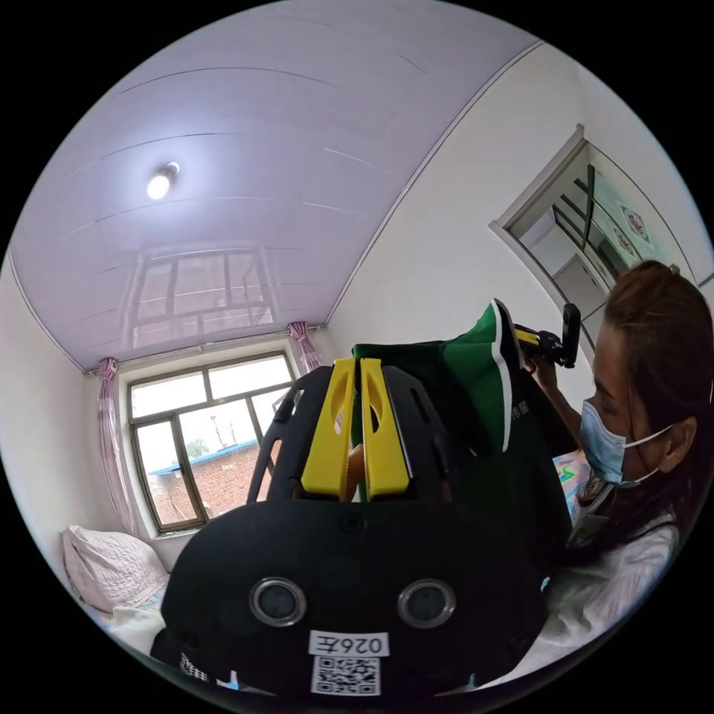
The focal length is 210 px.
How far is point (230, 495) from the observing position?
6.593 ft

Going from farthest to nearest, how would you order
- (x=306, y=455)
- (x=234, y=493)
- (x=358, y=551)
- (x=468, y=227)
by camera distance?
(x=234, y=493) > (x=468, y=227) > (x=306, y=455) > (x=358, y=551)

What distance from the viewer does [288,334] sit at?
2982 mm

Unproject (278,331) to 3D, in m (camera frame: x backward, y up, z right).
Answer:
(-2.939, 0.467, -1.240)

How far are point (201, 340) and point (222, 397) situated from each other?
0.820 meters

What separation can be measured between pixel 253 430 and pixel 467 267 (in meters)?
3.023

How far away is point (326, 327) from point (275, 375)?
1098 mm

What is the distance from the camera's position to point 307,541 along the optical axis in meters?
0.042

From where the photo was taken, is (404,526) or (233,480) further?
(233,480)

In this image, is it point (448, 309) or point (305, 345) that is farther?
point (305, 345)

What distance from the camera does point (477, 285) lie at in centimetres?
151.8

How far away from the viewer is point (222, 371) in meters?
2.620

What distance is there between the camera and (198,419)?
7.347ft

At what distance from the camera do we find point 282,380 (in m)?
2.902

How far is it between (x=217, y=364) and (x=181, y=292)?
4.131ft

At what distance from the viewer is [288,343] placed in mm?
2951

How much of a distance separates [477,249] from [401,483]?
1.957 metres

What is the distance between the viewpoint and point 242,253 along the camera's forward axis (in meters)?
1.649

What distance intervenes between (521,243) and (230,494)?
3990 millimetres

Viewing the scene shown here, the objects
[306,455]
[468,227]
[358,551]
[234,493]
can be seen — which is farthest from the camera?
[234,493]

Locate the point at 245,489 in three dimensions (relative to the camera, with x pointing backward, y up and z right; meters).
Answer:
(-2.105, -1.584, -1.471)

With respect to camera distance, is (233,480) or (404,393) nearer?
(404,393)

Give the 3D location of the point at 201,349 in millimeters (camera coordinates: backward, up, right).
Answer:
(-2334, 186, -2170)
